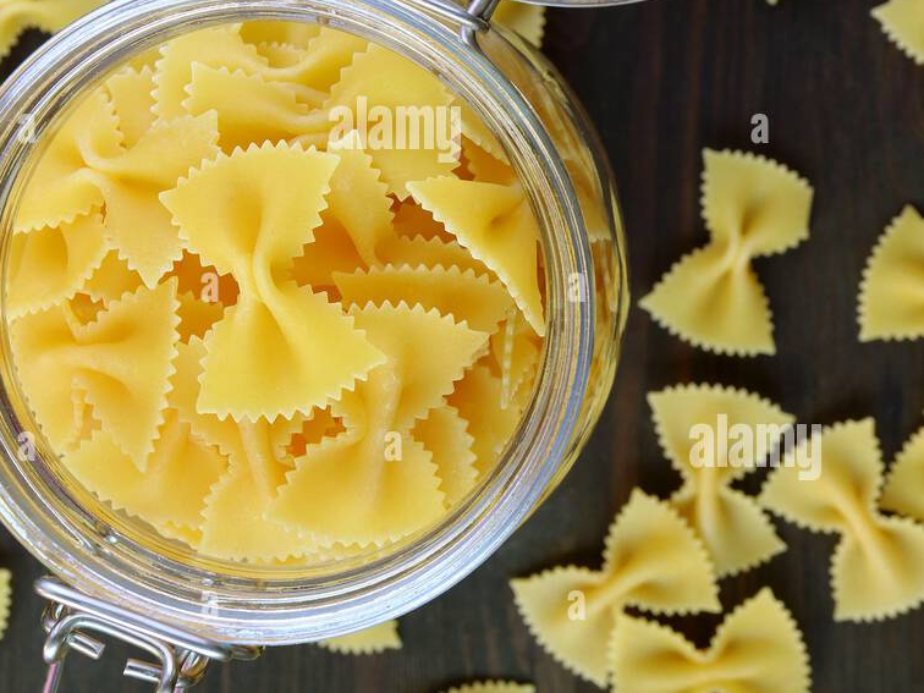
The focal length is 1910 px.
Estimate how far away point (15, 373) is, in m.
0.306
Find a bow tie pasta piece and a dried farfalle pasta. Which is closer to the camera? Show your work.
Bow tie pasta piece: pixel (270, 306), depth ≈ 28.0 cm
Dried farfalle pasta: pixel (617, 584), depth ≈ 36.1 cm
Comparison: 28.0 < 36.1
Closer: bow tie pasta piece
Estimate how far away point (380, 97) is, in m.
0.289
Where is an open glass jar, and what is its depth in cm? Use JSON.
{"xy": [425, 11], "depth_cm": 29.4}
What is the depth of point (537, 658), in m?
0.367
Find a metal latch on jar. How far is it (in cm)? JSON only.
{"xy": [91, 643], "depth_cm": 30.7}
